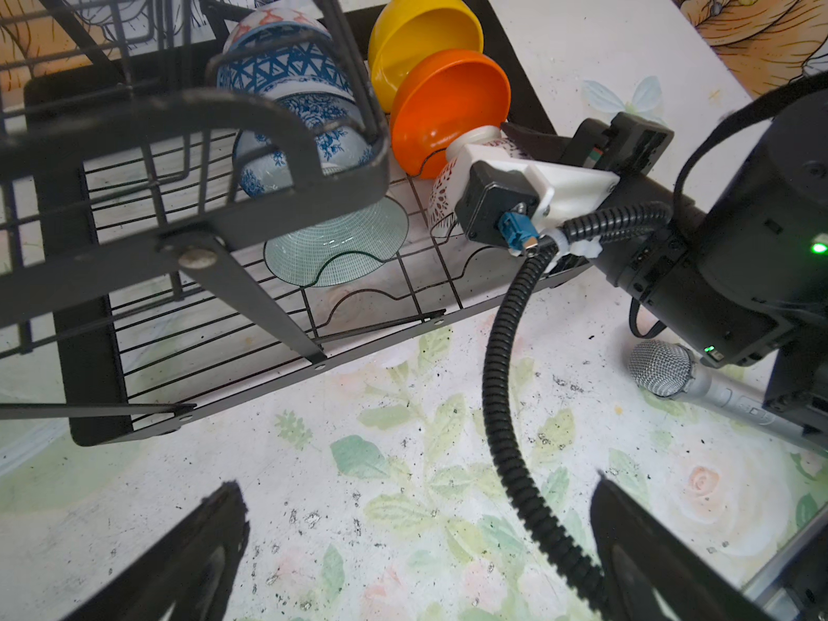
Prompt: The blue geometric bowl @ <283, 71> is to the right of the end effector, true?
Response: nope

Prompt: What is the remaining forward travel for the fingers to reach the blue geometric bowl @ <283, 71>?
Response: 0.230 m

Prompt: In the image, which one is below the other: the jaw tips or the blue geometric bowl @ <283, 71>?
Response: the jaw tips

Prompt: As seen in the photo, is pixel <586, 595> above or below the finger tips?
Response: below

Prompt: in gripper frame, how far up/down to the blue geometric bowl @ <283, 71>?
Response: up by 0.112 m

